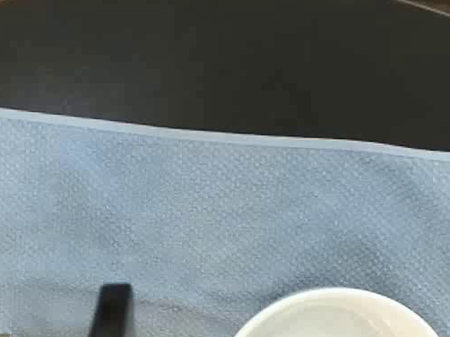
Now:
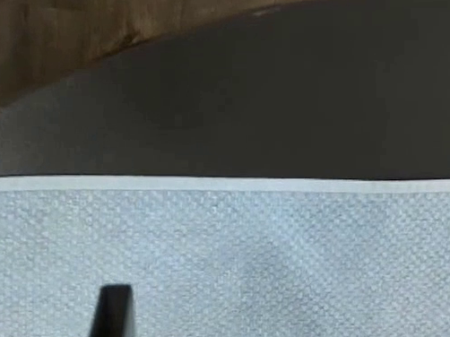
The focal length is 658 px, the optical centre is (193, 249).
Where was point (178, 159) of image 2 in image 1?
[6, 95]
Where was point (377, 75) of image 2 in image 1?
[159, 42]
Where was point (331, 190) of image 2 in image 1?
[123, 131]
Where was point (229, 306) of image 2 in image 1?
[44, 214]
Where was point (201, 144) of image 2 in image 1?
[22, 85]
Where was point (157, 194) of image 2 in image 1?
out of view
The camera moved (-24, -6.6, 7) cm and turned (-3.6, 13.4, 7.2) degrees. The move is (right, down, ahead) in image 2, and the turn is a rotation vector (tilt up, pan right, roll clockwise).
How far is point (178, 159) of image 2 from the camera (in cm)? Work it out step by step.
Match in image 1: (6, 95)
Lens distortion: small
Without the rotation = (6, 95) rotated by (3.6, -13.4, -7.2) degrees = (-204, 70)
Parallax in x = -204 − 178 = -382 px
Pixels from centre = -204 − 193 = -397 px
Depth = (focal length × move right − pixels from centre × move ahead) ÷ parallax = (658 × (-24) − (-397) × 7) ÷ (-382) = (-15792 − (-2779)) ÷ (-382) = -13013 ÷ (-382) = 34.1 cm
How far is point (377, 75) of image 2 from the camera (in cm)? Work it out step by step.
Match in image 1: (159, 42)
Lens distortion: small
Without the rotation = (159, 42) rotated by (3.6, -13.4, -7.2) degrees = (-33, 1)
Parallax in x = -33 − 377 = -410 px
Pixels from centre = -33 − 193 = -226 px
Depth = (focal length × move right − pixels from centre × move ahead) ÷ parallax = (658 × (-24) − (-226) × 7) ÷ (-410) = (-15792 − (-1582)) ÷ (-410) = -14210 ÷ (-410) = 34.7 cm
